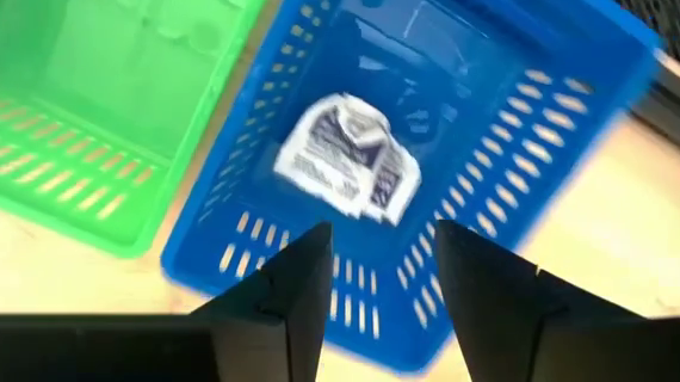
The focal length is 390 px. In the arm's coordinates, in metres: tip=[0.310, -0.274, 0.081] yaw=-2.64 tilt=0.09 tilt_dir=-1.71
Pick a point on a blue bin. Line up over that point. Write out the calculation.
Blue bin: at (475, 39)
Spot straight below the gripper: (359, 166)
Gap right in the image ~ 0.050 m
Gap up in the image ~ 0.057 m
Image right, in the arm's axes = (cos(yaw), sin(yaw)) = (cos(-2.64), sin(-2.64)) = (-0.877, -0.481)
Image up, in the arm's axes = (-sin(yaw), cos(yaw)) = (0.481, -0.877)
Move = gap right * image right + gap up * image up = 0.050 * (-0.877, -0.481) + 0.057 * (0.481, -0.877) = (-0.016, -0.074) m
New position = tip + move = (0.310, -0.274) + (-0.016, -0.074) = (0.294, -0.348) m
Distance to move = sqrt((-0.016)**2 + (-0.074)**2) = 0.076 m
Lined up already (within 0.02 m)? 0.076 >= 0.02, so no
